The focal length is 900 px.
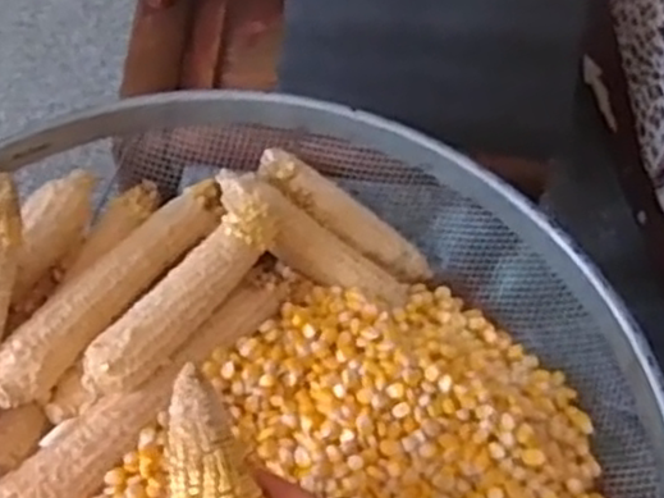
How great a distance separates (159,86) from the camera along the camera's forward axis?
777 mm

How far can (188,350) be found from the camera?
51.3 cm

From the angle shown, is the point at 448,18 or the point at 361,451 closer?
the point at 361,451

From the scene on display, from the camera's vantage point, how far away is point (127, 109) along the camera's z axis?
0.59 meters

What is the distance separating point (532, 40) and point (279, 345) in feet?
1.17

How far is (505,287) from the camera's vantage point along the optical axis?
59.9 cm

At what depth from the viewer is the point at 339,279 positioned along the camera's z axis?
1.882ft

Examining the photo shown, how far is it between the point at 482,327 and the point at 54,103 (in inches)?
30.59

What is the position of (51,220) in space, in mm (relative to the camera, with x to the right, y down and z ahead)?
(-178, -18, 554)

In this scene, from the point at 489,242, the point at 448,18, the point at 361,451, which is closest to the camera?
the point at 361,451

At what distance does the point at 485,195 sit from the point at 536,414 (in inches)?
5.49

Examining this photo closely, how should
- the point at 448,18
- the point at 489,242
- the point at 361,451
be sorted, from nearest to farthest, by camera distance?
the point at 361,451 → the point at 489,242 → the point at 448,18

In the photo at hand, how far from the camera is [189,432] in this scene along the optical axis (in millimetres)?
408

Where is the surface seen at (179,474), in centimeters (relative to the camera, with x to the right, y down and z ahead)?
(-7.1, 10.4, 40.9)

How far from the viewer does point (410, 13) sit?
2.447 feet

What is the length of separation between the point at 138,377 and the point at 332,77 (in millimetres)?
374

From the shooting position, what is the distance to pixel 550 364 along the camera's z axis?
0.59 m

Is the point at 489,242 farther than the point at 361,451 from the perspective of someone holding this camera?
Yes

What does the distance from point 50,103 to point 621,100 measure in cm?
69.7

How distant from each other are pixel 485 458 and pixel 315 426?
9.7 cm

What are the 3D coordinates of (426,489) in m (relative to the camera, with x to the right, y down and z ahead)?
(0.052, 0.135, 0.510)

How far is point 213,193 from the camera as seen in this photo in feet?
1.95
